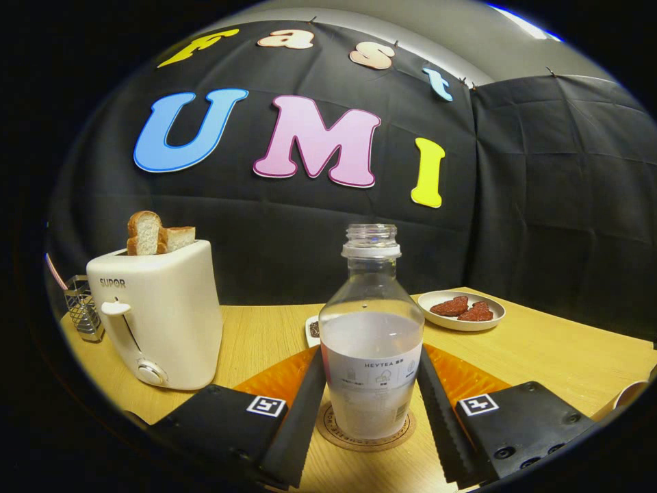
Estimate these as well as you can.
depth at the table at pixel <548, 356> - 185 millimetres
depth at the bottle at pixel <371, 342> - 98 millimetres
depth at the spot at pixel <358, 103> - 576 millimetres
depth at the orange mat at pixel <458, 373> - 83 millimetres
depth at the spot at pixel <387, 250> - 110 millimetres
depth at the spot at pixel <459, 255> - 826 millimetres
